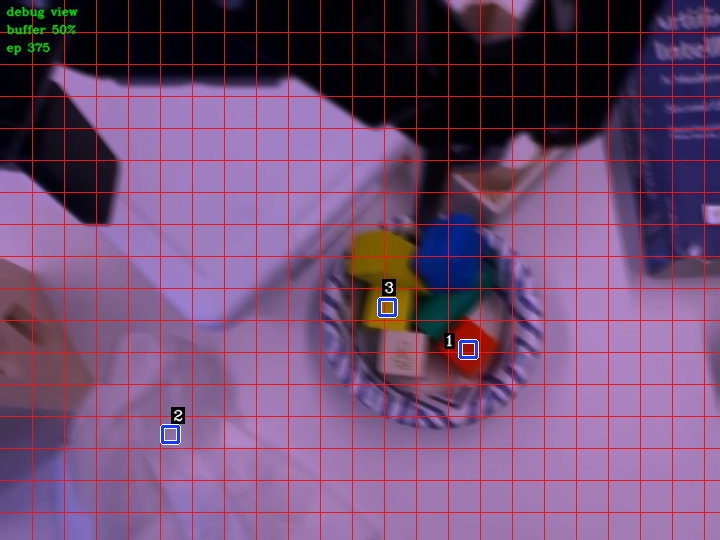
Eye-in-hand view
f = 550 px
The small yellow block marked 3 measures thirty-two millimetres across.
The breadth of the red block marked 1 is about thirty-four millimetres.
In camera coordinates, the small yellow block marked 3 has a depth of four hundred five millimetres.
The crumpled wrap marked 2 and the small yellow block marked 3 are one hundred seventy-eight millimetres apart.
